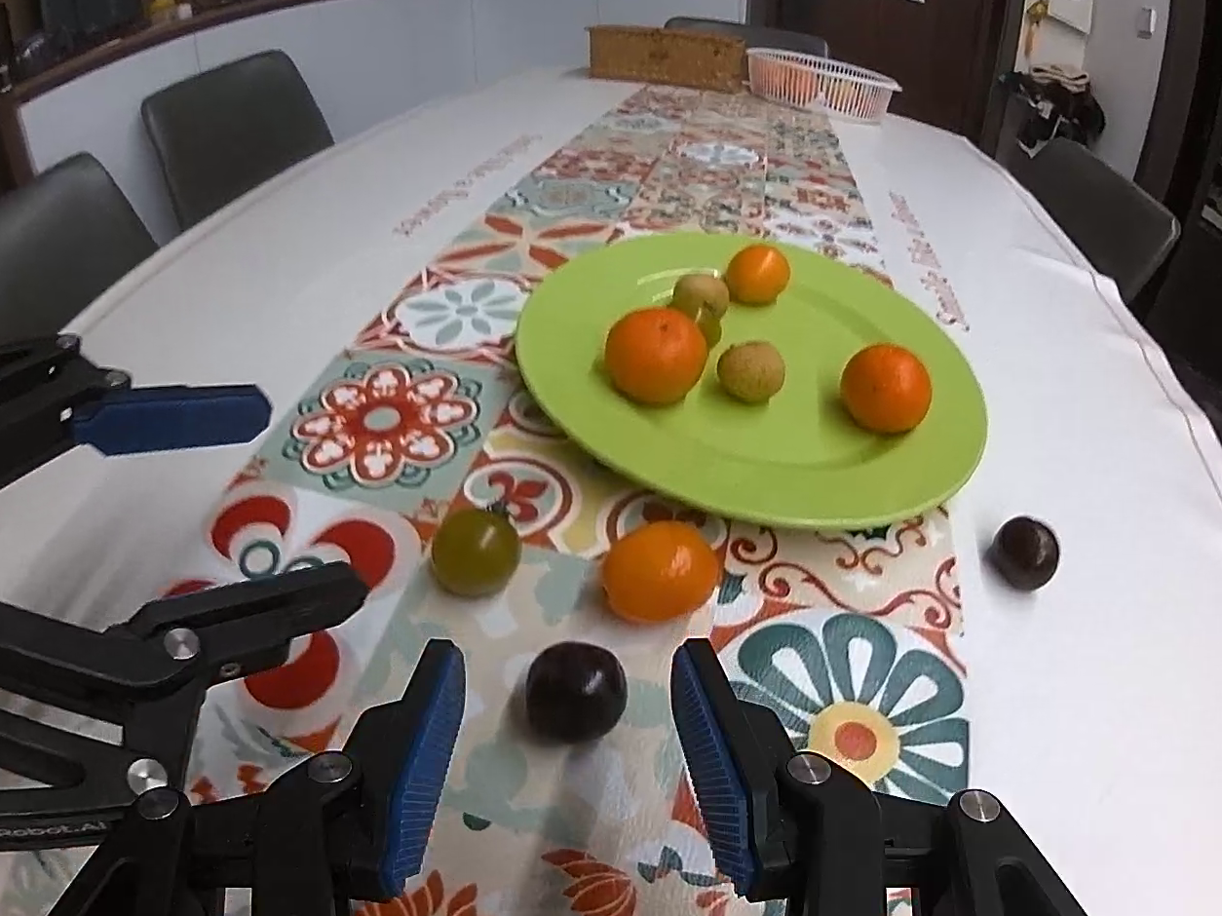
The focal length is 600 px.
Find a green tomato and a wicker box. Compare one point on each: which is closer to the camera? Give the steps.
Green tomato: at (475, 553), depth ≈ 17.8 cm
Wicker box: at (665, 57), depth ≈ 78.3 cm
Comparison: 17.8 < 78.3
Closer: green tomato
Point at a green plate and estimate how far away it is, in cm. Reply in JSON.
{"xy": [833, 476], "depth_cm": 20.6}
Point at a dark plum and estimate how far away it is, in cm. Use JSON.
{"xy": [575, 692], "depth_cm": 14.7}
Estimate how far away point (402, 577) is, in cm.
19.6
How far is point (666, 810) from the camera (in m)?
0.144
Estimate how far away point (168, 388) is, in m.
0.142
